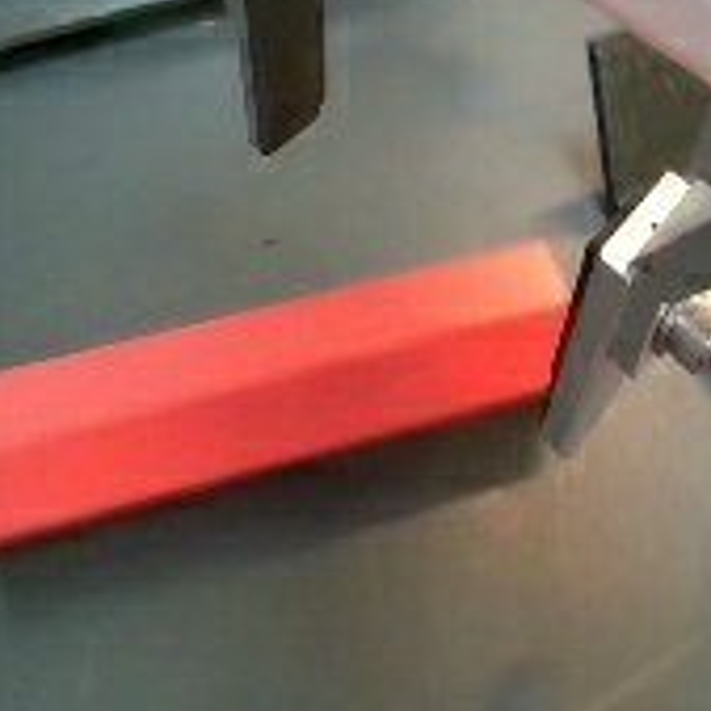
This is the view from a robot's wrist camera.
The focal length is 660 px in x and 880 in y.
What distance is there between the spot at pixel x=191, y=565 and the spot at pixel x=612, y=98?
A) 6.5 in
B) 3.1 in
A
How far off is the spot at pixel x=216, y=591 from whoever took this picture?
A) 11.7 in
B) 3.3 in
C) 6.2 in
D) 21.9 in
C
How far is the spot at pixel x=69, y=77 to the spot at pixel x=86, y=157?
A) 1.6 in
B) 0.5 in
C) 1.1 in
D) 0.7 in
A
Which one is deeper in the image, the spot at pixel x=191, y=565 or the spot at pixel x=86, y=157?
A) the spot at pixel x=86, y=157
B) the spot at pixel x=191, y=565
A
